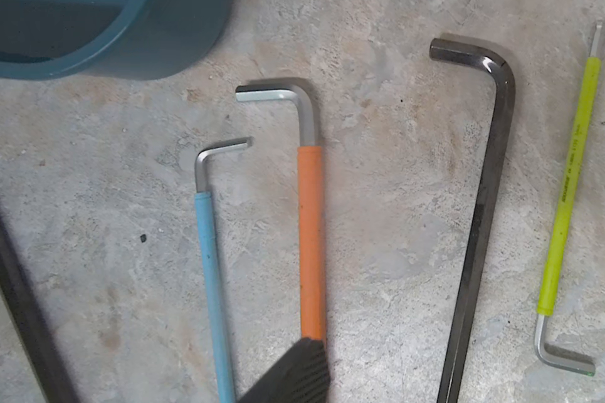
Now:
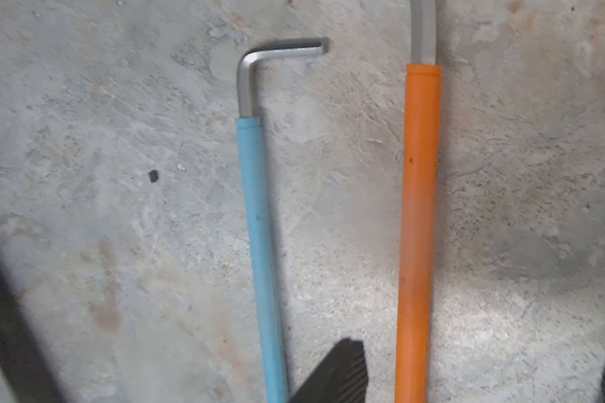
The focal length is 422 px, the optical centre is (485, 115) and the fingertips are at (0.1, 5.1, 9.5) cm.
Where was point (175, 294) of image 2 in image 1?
[156, 318]
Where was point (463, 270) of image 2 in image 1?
[346, 279]
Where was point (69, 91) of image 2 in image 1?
[91, 189]
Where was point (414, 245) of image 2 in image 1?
[309, 266]
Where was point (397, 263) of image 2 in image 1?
[299, 280]
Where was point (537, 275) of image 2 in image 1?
[396, 277]
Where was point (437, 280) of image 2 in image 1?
[330, 288]
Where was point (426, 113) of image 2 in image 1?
[311, 177]
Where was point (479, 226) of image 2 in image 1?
[355, 247]
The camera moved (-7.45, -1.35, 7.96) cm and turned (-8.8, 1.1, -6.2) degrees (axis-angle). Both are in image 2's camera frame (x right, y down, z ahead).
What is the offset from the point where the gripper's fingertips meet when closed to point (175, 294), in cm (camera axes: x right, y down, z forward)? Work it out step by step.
Match in image 1: (156, 318)
Lens distortion: small, but non-square pixels can throw off triangulation
Depth by eye ≈ 14.7 cm
Right of the camera ≈ -10.8 cm
Down from the camera ≈ 5.8 cm
From the fingertips = (right, down, depth) - fingertips = (-10.8, 5.8, 14.7) - (0.1, 5.1, 9.5) = (-10.9, 0.7, 5.2) cm
Between the fingers? no
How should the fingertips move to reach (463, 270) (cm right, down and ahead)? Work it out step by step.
Match in image 1: (346, 279)
Lens distortion: small
With the camera's turn undone = (346, 279) rotated by (8.8, -1.1, 6.2) degrees = (330, 194)
Parallax in x = 330 - 463 = -133 px
Pixels from centre = 330 - 485 = -155 px
Depth = (focal length · move right - pixels from centre · move ahead) / parallax = (422 · (-7.45) - (-155) · 7.96) / (-133) = (-3143.9 - (-1233.8)) / (-133) = -1910.1 / (-133) = 14.4 cm
Right of the camera ≈ -0.7 cm
Down from the camera ≈ 4.9 cm
From the fingertips = (right, down, depth) - fingertips = (-0.7, 4.9, 14.4) - (0.1, 5.1, 9.5) = (-0.8, -0.2, 4.9) cm
Between the fingers? no
